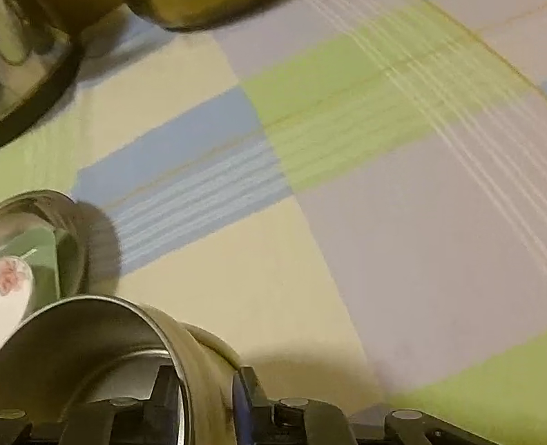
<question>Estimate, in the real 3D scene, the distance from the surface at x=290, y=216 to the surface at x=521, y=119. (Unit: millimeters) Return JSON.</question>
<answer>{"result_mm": 159}</answer>
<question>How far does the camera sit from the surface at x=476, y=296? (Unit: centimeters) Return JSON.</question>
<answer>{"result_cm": 23.6}</answer>
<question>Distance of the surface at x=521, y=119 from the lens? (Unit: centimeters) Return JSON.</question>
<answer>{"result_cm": 28.8}</answer>
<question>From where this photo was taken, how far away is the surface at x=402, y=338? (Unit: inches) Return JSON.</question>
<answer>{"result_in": 9.4}</answer>
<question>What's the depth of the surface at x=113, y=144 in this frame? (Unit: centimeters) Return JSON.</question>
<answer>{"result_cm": 45.1}</answer>
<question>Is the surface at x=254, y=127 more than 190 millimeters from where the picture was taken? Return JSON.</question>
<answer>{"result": true}</answer>
